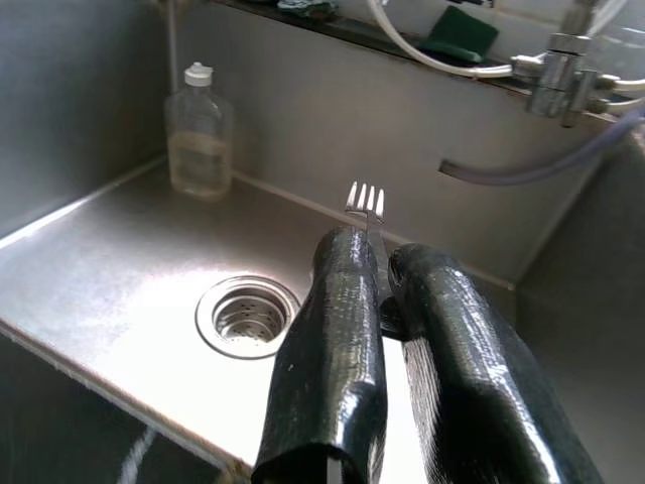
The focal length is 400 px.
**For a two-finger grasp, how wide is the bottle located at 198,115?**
8.0 centimeters

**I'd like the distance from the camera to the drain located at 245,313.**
43.6 centimeters

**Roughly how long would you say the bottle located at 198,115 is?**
16.8 centimeters

